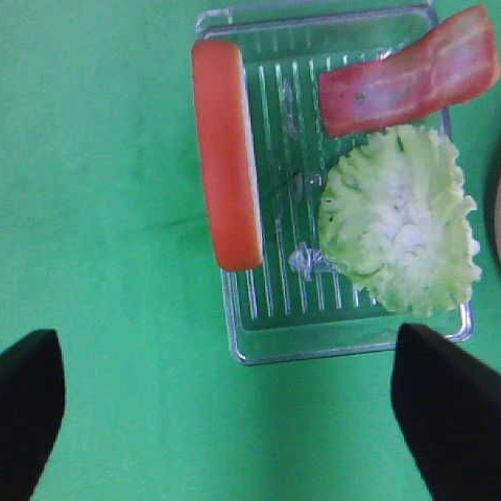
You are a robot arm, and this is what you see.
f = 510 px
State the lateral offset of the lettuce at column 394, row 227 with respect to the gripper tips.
Right: 10.8 cm.
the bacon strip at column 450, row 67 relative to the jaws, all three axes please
Right: 12.0 cm / up: 5.4 cm / forward: 18.0 cm.
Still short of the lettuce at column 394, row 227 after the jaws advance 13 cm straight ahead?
Yes.
